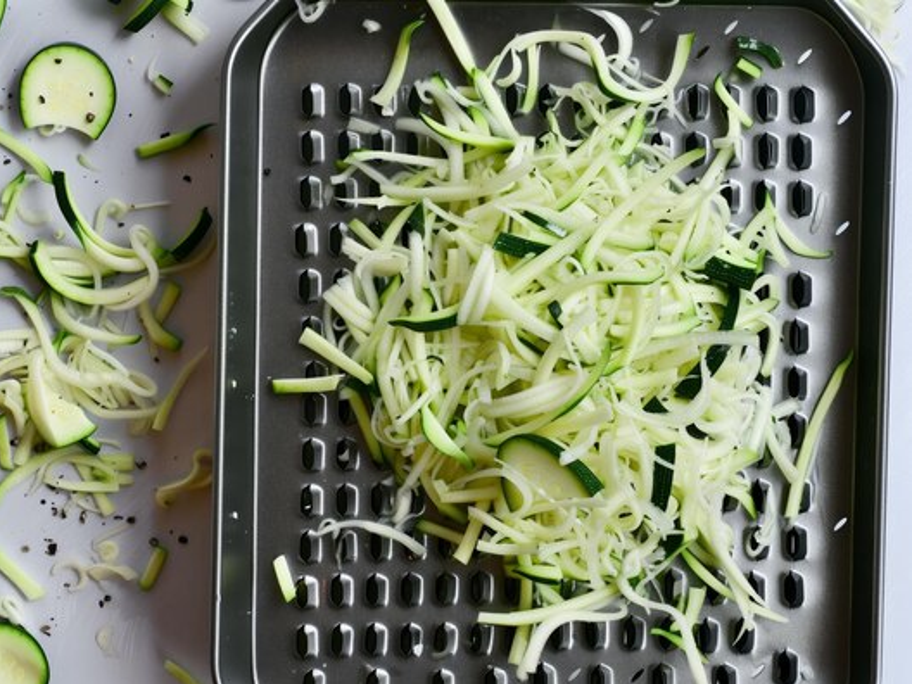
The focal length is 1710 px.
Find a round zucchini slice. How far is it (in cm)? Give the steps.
Location: (68, 90)
Endpoints: (21, 78), (114, 102)
Apparent span = sqrt((114 - 21)**2 + (102 - 78)**2) = 96 px
Real span ~ 4.1 cm
Distance = focal length * real span / apparent span = 1710 * 4.1 / 96 = 73.0 cm
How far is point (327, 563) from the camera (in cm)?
69.2
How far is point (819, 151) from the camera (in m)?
0.695
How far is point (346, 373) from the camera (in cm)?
68.7
